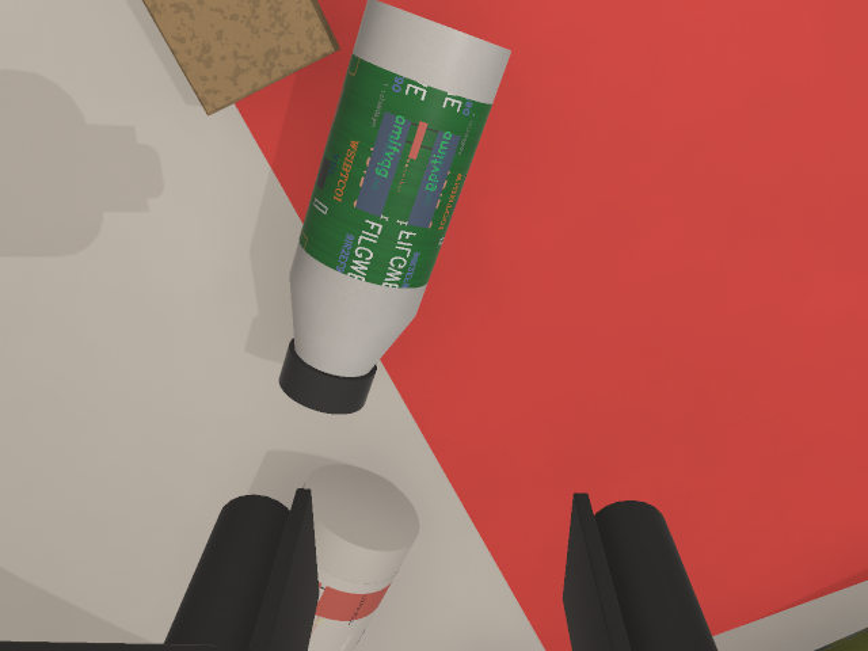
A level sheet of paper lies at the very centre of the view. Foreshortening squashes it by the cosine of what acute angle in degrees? 23°.
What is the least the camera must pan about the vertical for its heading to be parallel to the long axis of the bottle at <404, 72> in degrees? 22°.
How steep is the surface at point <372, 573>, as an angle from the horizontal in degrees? 25°.
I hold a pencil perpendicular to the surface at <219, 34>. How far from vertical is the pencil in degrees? 0°.
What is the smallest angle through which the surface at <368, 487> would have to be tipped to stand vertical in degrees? 0°.
